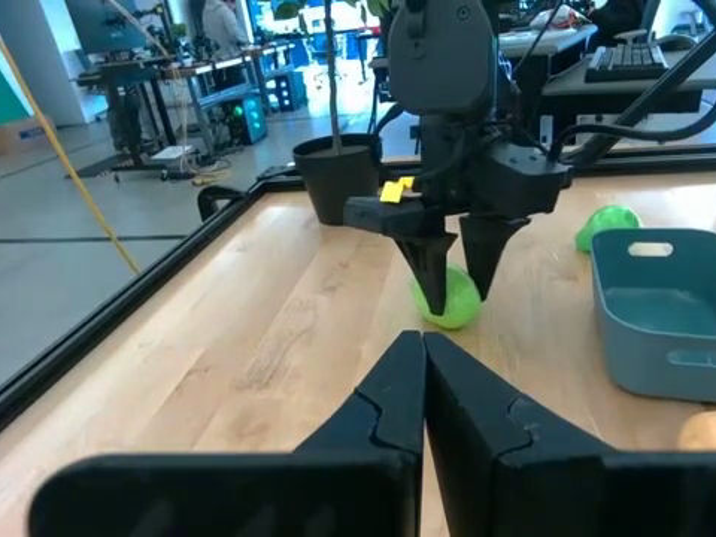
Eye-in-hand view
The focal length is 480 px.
Question: After a quarter turn clockwise, is the shallow teal plastic tupperware above or below the green ball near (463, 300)? Return JSON.
Answer: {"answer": "below"}

Question: Would the green ball have to shift right in the image to move horizontally toward the shallow teal plastic tupperware? Return JSON.
Answer: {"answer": "yes"}

